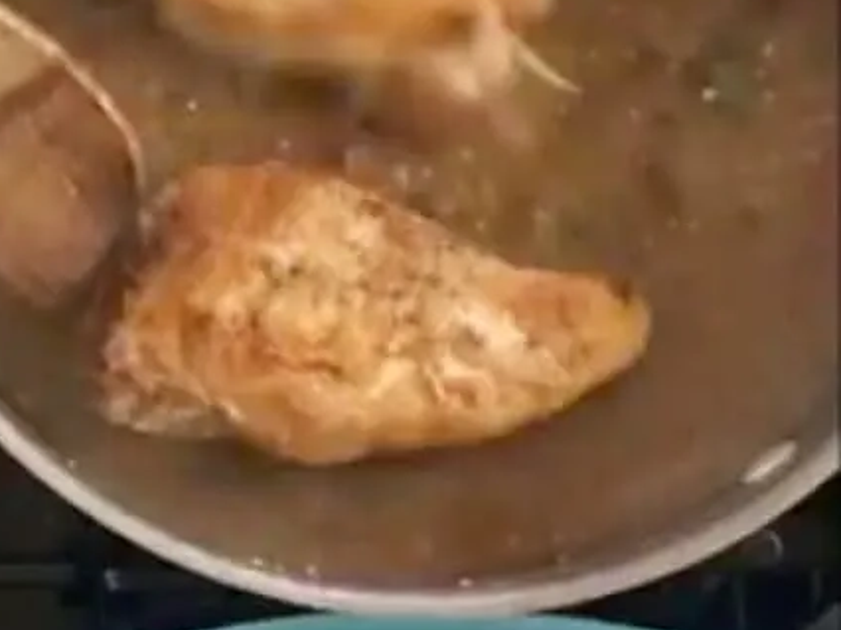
Input: Along whichever side is longest, how long is the seasoned chicken breast @ (344, 326)?
Output: about 143 mm
Input: Give your best guess for how wide the seasoned chicken breast @ (344, 326) is.
Output: about 77 mm
Input: What's the depth to the seasoned chicken breast @ (344, 326)?
Output: about 1131 mm
